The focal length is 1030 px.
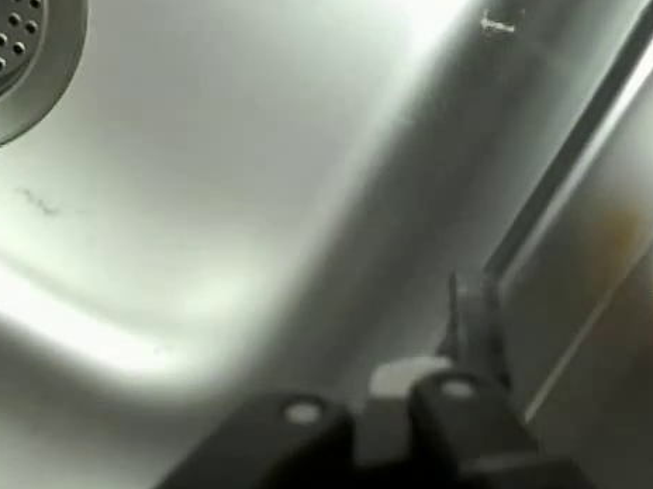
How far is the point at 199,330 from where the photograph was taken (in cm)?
41.0

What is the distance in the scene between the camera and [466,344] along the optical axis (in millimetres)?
140

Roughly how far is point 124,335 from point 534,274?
0.662 ft

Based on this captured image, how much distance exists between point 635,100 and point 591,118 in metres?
0.01

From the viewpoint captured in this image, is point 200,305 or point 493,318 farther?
point 200,305

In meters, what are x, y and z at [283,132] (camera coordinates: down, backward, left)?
(-0.042, -0.392, 0.016)

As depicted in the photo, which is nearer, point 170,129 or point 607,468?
point 607,468

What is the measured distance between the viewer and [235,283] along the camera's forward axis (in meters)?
0.41

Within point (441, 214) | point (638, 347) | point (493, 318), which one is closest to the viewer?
point (493, 318)

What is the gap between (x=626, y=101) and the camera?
248mm

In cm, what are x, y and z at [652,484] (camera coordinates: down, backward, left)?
(6.6, -27.6, -8.9)

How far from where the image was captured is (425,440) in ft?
0.39

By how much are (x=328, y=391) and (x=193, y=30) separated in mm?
143

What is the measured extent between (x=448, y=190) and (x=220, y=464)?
0.27 meters

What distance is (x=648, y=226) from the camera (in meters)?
0.26

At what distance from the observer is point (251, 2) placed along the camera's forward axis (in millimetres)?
384

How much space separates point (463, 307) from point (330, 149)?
24.4 centimetres

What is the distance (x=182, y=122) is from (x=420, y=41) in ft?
0.31

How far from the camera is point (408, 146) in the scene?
38.5 cm

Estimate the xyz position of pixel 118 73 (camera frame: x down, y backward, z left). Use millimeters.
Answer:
(-64, -396, 77)

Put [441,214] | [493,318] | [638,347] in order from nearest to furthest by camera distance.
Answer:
[493,318]
[638,347]
[441,214]

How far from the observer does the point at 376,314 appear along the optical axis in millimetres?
380
